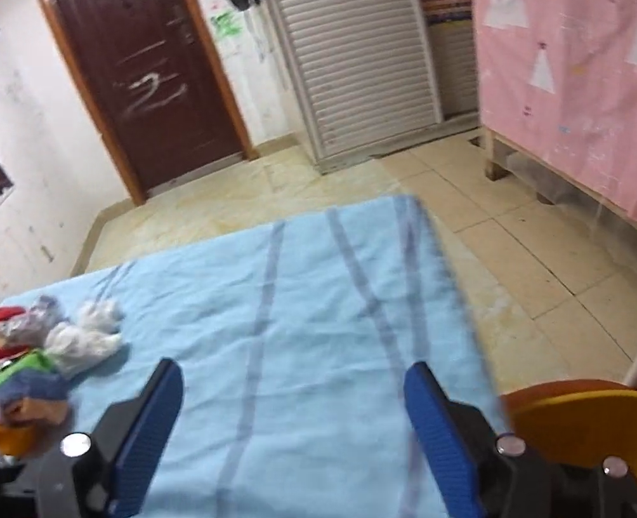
Input: How distant is pixel (115,61) from the dark door seen at (141,64) (inches)?
Output: 6.8 inches
Input: Is it the case that pixel (457,341) lies farther from the camera than the tablecloth seen at (287,286)? (yes/no)
Output: no
Input: Work out how far pixel (296,167) is from the tablecloth seen at (287,286). Use inches.
Output: 82.1 inches
